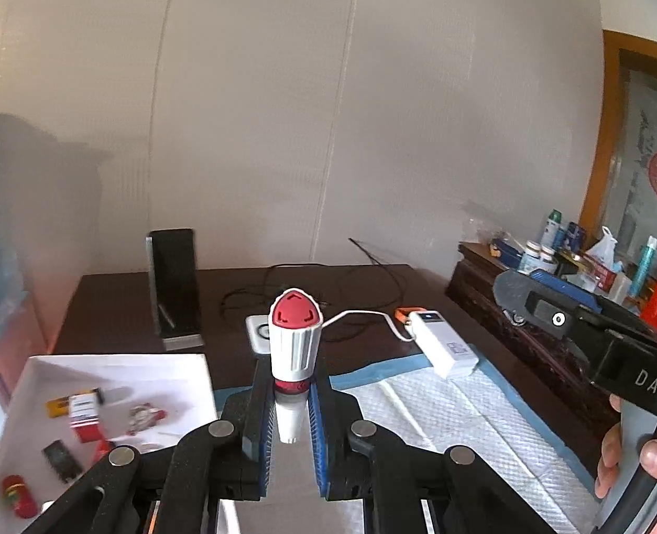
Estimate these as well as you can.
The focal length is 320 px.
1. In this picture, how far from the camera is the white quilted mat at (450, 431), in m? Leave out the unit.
0.385
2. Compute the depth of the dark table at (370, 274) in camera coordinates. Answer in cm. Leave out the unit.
82.1
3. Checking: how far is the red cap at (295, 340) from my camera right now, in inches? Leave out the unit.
3.4
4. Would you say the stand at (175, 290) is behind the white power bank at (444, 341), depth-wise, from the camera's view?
No.
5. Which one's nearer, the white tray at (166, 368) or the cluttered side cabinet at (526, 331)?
white tray
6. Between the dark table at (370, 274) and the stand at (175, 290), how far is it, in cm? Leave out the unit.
50.8
